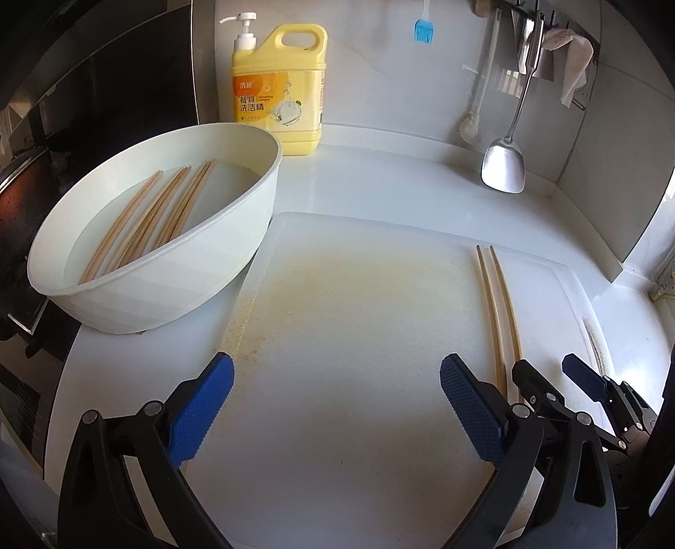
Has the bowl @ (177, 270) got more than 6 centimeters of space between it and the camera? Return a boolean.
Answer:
True
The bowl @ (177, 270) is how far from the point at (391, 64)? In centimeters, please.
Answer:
Approximately 43.4 centimeters.
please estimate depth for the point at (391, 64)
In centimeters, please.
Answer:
Approximately 30.7 centimeters.
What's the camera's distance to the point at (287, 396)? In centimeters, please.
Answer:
Approximately 13.9 centimeters.
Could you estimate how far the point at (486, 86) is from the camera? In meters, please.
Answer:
Approximately 0.296 meters.
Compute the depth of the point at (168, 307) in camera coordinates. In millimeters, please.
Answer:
Approximately 147 millimeters.
